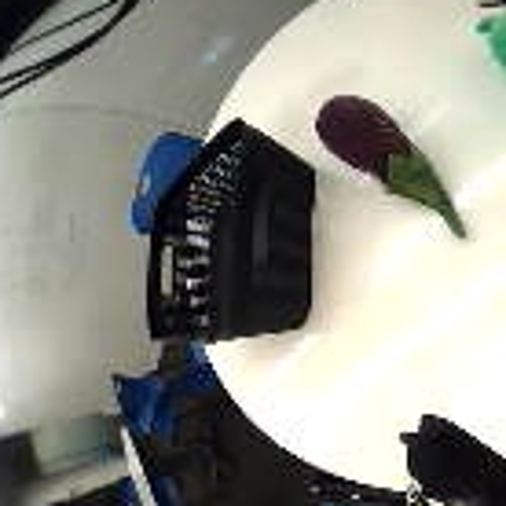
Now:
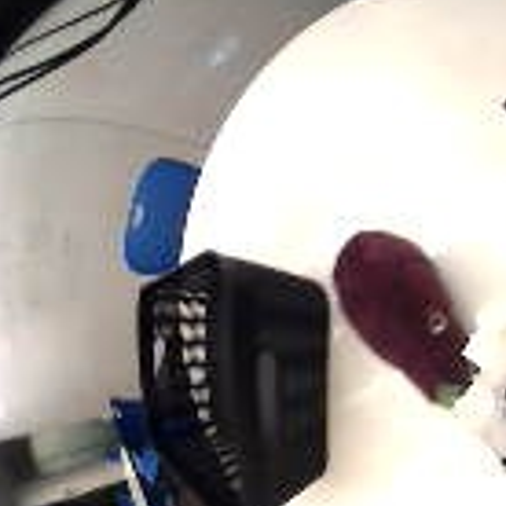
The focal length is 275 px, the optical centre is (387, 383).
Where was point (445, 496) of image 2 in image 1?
[413, 295]
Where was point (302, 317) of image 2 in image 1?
[295, 176]
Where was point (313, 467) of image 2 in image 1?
[298, 304]
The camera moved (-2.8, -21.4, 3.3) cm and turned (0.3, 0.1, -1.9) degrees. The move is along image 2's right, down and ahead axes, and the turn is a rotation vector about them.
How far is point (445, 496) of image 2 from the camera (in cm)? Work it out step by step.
Same point in image 1: (413, 295)
Lens distortion: too large to triangulate
Estimated depth ≈ 26.9 cm
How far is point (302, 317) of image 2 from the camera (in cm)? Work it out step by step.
Same point in image 1: (295, 176)
Lens distortion: too large to triangulate
Estimated depth ≈ 27.4 cm
